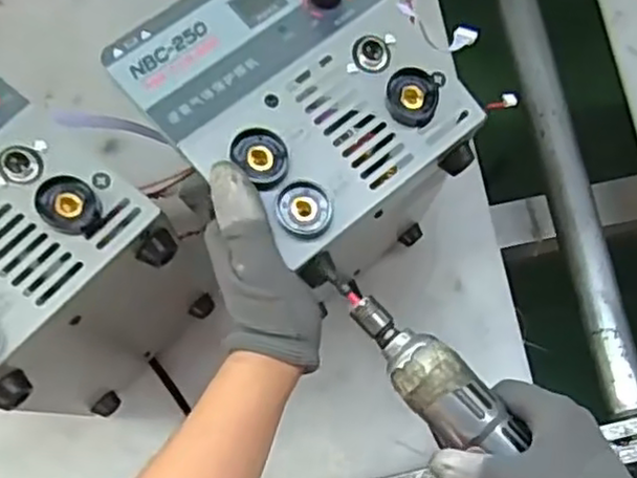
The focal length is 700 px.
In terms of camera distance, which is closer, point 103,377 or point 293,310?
point 293,310

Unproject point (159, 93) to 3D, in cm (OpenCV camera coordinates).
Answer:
(-8.2, -7.7, 46.2)

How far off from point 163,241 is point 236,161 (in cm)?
9.5

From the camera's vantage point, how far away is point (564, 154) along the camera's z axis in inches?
28.42

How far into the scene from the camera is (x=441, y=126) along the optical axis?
1.457 feet

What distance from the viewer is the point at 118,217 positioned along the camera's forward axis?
0.469 meters

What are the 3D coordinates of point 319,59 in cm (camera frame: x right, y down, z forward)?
(0.6, -10.3, 45.7)

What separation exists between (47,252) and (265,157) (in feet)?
0.446

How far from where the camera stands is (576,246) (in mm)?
690

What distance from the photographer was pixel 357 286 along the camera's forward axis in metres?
0.701

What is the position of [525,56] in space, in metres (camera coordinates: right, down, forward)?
(0.227, -0.196, 0.775)

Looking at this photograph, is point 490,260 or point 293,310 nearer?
point 293,310

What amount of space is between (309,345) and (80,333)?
0.300 m

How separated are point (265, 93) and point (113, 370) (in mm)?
346

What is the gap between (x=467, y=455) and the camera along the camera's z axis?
1.195ft

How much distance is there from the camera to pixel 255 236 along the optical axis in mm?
418

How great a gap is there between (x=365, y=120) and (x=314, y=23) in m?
0.065

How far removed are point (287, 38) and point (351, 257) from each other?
268mm

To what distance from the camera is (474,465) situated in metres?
0.357

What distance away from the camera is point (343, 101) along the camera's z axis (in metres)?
0.449
